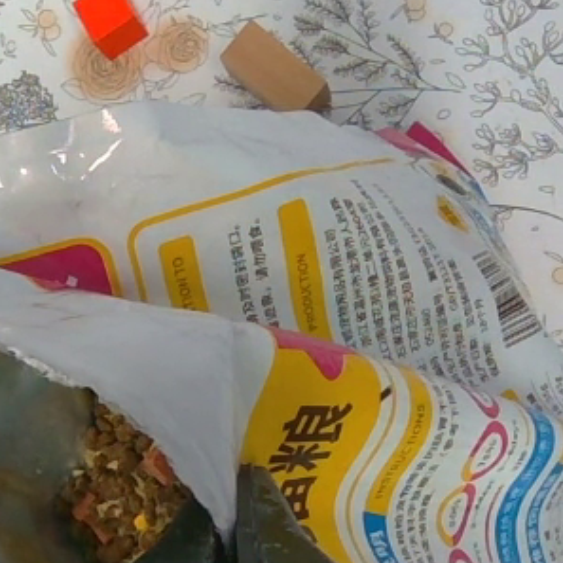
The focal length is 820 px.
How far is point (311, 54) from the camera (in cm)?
41.3
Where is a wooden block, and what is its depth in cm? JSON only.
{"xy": [264, 63], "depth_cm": 39.3}
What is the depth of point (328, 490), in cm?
17.2
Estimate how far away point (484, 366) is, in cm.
23.1
